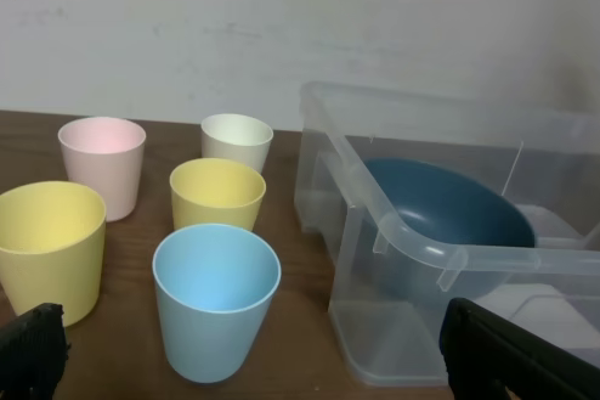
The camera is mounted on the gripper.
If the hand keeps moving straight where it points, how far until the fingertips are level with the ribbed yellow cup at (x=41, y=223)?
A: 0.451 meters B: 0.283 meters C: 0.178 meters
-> C
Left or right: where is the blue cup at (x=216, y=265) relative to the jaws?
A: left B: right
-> A
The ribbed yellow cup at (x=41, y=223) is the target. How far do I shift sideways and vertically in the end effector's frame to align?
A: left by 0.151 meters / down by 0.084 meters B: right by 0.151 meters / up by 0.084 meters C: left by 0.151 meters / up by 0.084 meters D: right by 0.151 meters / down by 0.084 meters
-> A
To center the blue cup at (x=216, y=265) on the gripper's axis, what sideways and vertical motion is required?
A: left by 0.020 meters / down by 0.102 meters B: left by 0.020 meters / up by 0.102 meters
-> A
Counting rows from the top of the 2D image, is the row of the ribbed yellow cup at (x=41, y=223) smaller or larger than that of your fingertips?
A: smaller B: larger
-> A
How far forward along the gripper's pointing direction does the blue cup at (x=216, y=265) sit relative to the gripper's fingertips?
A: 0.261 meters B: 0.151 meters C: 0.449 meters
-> B
